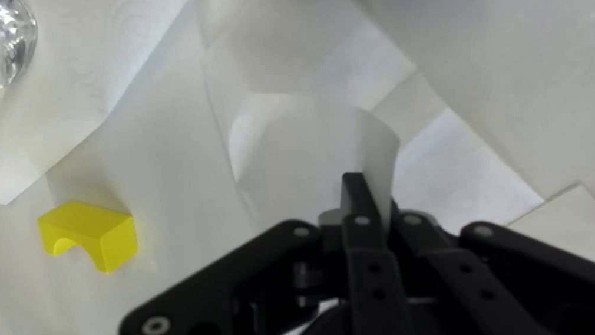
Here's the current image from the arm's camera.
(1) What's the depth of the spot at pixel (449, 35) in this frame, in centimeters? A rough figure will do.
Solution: Depth: 18 centimeters.
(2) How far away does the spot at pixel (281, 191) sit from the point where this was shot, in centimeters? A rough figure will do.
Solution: Somewhere near 24 centimeters.
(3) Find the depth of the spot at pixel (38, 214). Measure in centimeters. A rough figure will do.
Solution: Approximately 35 centimeters.
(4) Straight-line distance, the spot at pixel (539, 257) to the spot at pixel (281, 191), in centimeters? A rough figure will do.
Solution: That's roughly 15 centimeters.
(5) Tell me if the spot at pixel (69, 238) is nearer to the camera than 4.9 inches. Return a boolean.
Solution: false
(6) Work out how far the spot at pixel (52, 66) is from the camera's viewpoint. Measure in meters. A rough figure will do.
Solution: 0.27 meters or so.
